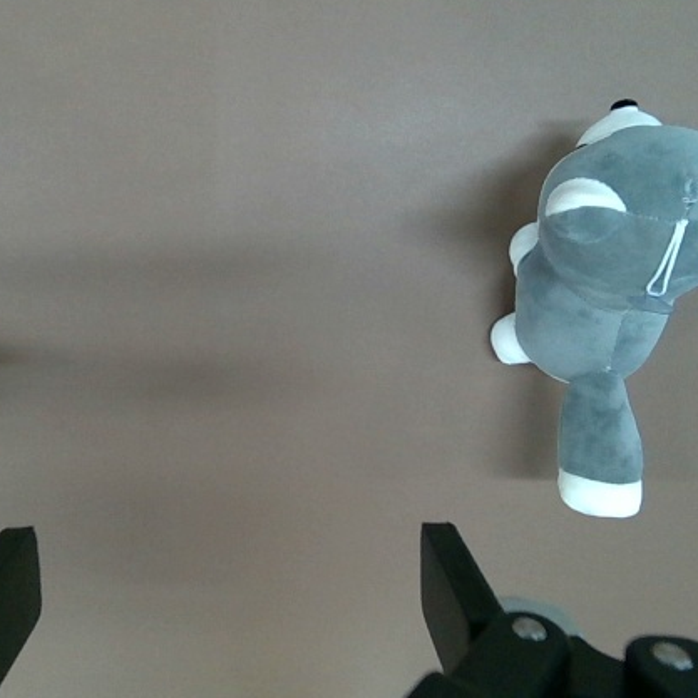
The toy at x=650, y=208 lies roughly 12.0 in from the fingertips.
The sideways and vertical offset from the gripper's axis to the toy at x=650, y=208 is 8.6 in right and 3.4 in up.
